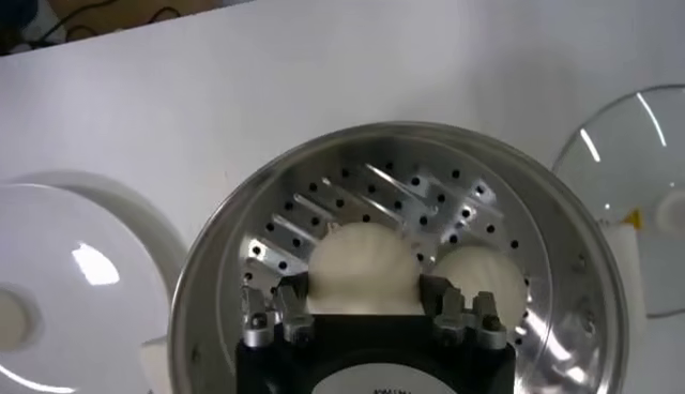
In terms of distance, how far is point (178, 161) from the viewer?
421 millimetres

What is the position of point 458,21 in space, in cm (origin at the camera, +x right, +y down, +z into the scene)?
(13.0, -20.5, 40.4)

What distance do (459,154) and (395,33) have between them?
204 mm

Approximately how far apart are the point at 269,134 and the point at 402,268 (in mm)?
265

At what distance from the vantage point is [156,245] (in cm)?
42.9

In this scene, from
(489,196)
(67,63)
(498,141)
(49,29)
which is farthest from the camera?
(49,29)

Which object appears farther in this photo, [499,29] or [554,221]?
[499,29]

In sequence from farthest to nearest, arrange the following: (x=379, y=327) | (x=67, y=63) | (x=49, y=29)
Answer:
(x=49, y=29) > (x=67, y=63) > (x=379, y=327)

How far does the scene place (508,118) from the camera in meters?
0.42

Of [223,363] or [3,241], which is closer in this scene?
[223,363]

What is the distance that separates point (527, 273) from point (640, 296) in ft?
0.24

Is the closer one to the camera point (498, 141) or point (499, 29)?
point (498, 141)

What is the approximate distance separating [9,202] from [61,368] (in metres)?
0.22

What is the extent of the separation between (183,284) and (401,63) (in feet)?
1.08

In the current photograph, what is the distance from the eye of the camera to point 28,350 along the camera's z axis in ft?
1.46

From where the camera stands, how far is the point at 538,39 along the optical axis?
40.8cm

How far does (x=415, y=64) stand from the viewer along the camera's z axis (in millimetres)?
410

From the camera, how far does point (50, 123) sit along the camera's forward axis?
412mm

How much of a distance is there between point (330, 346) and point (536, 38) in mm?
430

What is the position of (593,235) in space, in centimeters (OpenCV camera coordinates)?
(15.6, 2.3, 21.9)

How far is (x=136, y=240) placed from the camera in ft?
1.32

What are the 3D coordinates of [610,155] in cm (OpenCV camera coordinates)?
(32.5, -5.3, 42.8)

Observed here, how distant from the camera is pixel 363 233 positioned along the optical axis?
0.749 ft
